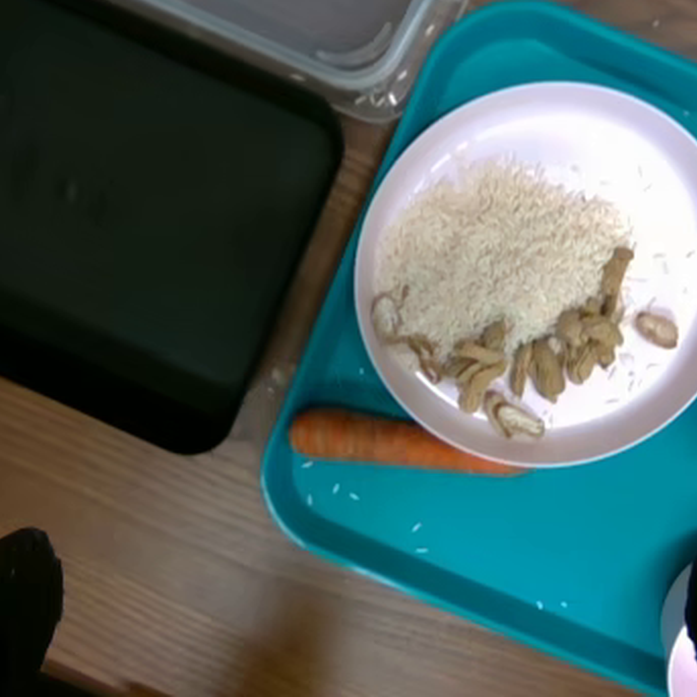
<question>Would the plate at pixel [574, 129] sit on the left once the photo is rotated through 180 degrees?</question>
<answer>Yes</answer>
<question>From the camera's view, if a tape measure were pulled out from the gripper to reach the rice at pixel [498, 242], which way would it extend, right or left?</question>
<answer>Right</answer>
